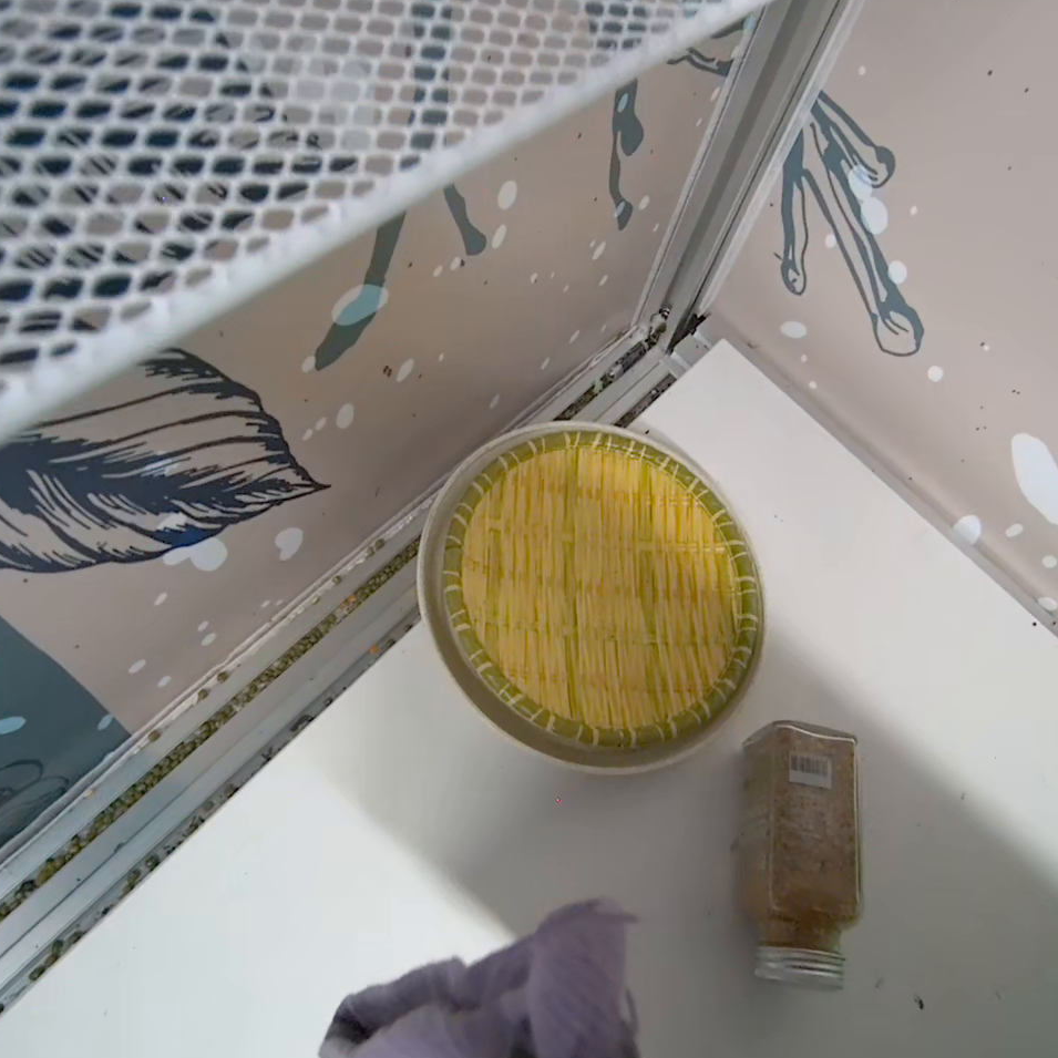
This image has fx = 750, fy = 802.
width of the spice jar: 5.7 cm
